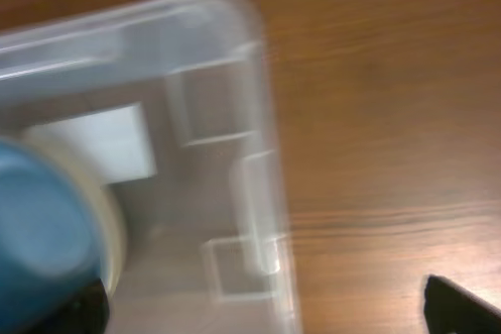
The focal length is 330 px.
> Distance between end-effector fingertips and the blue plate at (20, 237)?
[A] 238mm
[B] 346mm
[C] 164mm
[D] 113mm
B
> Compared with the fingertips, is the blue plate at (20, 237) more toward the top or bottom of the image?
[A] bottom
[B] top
B
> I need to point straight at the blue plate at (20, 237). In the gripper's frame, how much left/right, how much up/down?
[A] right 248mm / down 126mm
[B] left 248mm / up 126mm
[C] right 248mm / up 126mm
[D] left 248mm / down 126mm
D
